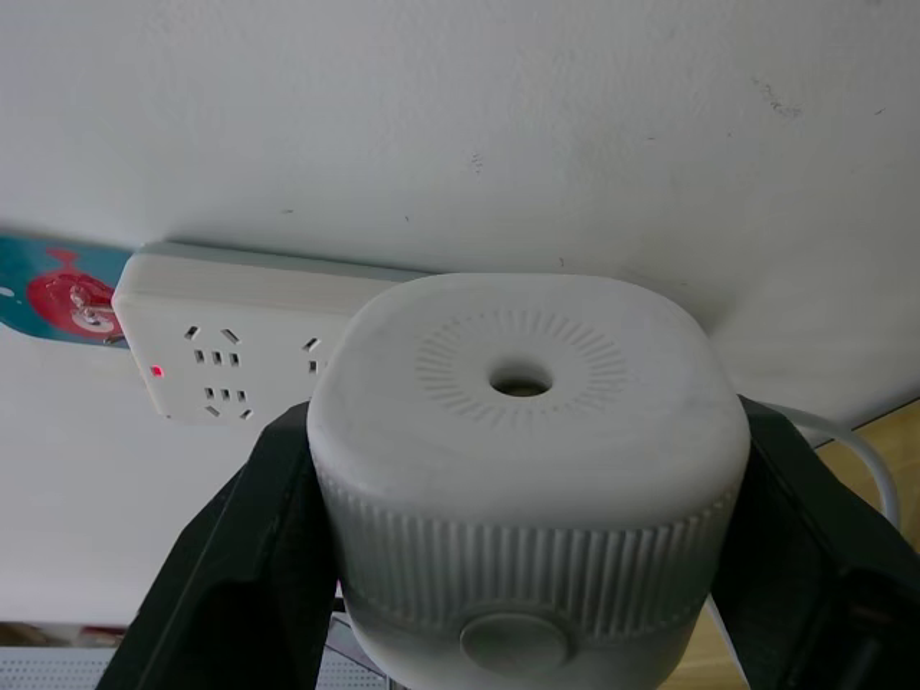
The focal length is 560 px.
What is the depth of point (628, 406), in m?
0.068
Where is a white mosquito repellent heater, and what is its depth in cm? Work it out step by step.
Location: (528, 439)
Edges: (321, 482), (739, 482)
Apparent size = 739 − 321 = 418 px
Actual size ≈ 4.9 cm
Distance from the camera = focal length × actual size ÷ apparent size = 560 × 4.9 ÷ 418 = 6.6 cm
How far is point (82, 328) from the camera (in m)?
0.213
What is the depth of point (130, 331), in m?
0.182
